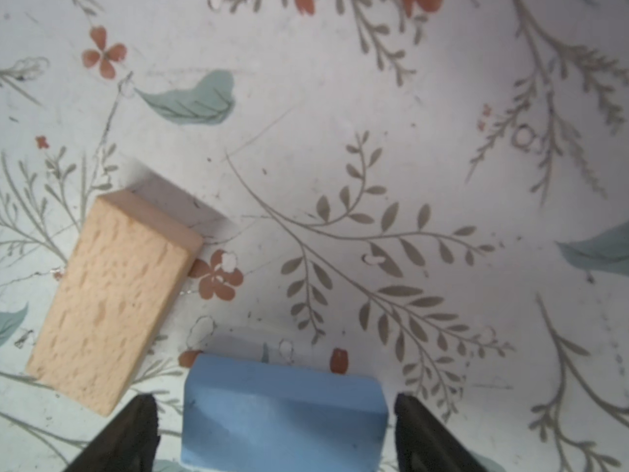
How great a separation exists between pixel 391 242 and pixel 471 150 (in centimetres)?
3.2

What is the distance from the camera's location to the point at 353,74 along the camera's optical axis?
0.09 meters

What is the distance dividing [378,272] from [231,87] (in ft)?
0.22

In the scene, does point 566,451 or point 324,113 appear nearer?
point 324,113

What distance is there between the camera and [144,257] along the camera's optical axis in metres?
0.08

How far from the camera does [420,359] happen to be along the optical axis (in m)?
0.11

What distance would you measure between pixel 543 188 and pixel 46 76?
0.478ft

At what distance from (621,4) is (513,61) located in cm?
2.7

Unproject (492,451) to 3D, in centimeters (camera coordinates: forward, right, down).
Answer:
(12.0, 5.9, 6.8)

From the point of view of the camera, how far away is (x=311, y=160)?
0.313 feet

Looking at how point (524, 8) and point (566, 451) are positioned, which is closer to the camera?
point (524, 8)

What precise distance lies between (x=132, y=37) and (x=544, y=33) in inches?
4.33

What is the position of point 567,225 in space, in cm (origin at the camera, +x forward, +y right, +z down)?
(10.3, 7.1, -0.3)

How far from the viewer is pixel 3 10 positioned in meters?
0.08

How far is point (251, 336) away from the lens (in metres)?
0.11

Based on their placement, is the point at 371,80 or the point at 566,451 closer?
the point at 371,80

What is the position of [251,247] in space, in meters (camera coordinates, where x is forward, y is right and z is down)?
(0.100, -0.020, 0.003)

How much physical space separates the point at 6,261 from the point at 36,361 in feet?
0.11

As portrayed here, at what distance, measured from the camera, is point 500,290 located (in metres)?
0.11

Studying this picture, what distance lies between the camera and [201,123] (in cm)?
9.1

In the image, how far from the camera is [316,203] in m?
0.10
